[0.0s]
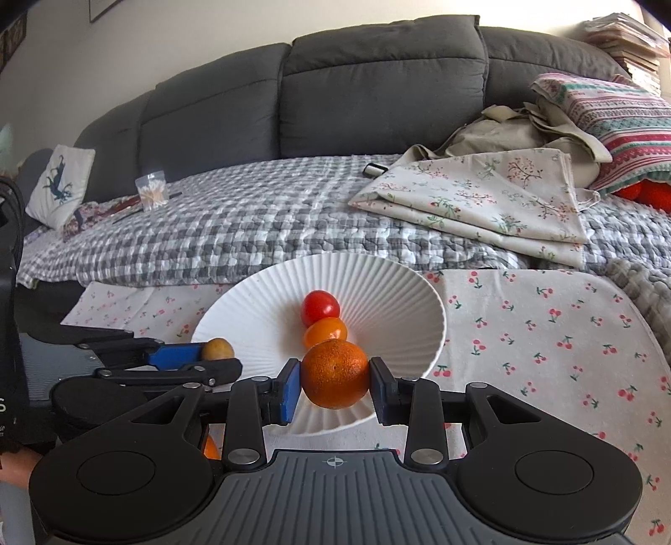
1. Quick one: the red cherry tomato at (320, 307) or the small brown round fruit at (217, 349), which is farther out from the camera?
the red cherry tomato
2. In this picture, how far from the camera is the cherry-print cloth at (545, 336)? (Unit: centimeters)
23.7 centimeters
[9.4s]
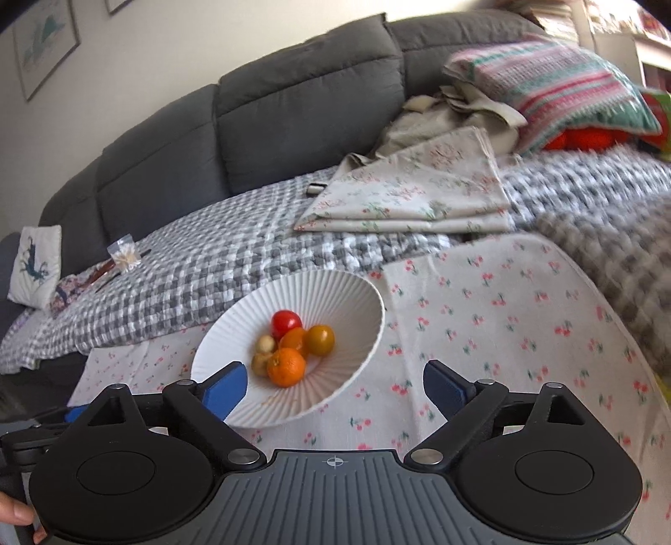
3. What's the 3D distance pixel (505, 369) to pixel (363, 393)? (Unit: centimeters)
12.9 centimeters
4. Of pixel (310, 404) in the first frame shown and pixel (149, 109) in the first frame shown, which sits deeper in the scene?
pixel (149, 109) in the first frame shown
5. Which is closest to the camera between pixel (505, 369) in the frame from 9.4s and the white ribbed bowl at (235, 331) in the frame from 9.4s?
pixel (505, 369) in the frame from 9.4s
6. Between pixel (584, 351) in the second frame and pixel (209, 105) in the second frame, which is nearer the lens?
pixel (584, 351) in the second frame
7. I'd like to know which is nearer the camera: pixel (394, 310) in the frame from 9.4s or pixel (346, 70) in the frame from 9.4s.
pixel (394, 310) in the frame from 9.4s
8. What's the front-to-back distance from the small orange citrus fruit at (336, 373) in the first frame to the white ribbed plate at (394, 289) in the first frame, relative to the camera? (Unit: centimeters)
16.7 centimeters
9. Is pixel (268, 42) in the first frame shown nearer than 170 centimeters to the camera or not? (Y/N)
Y
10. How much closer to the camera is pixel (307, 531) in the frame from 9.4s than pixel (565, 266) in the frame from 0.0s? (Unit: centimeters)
25.2 centimeters
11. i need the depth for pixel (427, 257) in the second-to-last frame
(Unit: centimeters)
34.0 centimeters
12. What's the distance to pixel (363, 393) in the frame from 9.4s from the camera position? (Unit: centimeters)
27.6 centimeters
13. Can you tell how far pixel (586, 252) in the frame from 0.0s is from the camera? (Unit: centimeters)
28.9 centimeters
